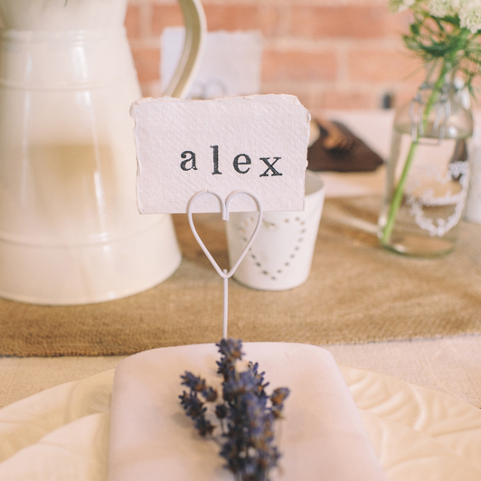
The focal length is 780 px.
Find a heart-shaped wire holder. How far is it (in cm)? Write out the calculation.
Position in the image: (205, 249)
Opposite edges: (218, 193), (225, 338)
Apparent span = √((225 − 218)² + (338 − 193)²) = 145 px
Actual span ≈ 7.2 cm
Depth = focal length × actual span ÷ apparent span = 780 × 7.2 ÷ 145 = 38.7 cm
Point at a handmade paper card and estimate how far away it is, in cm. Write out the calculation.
Position in the image: (221, 153)
Opposite edges: (137, 155), (306, 149)
Apparent span = √((306 − 137)² + (155 − 149)²) = 169 px
Actual span ≈ 8.2 cm
Depth = focal length × actual span ÷ apparent span = 780 × 8.2 ÷ 169 = 37.8 cm
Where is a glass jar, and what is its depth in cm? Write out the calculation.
Position in the image: (428, 173)
Opposite edges: (413, 254), (446, 80)
Apparent span = √((446 − 413)² + (254 − 80)²) = 177 px
Actual span ≈ 12.2 cm
Depth = focal length × actual span ÷ apparent span = 780 × 12.2 ÷ 177 = 53.8 cm
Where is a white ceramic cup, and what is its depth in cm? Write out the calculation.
Position in the image: (278, 242)
Opposite edges: (240, 282), (325, 188)
Apparent span = √((325 − 240)² + (282 − 188)²) = 127 px
Actual span ≈ 7.9 cm
Depth = focal length × actual span ÷ apparent span = 780 × 7.9 ÷ 127 = 48.5 cm
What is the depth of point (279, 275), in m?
0.493
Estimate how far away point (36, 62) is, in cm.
43.5
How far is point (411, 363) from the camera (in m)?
0.437
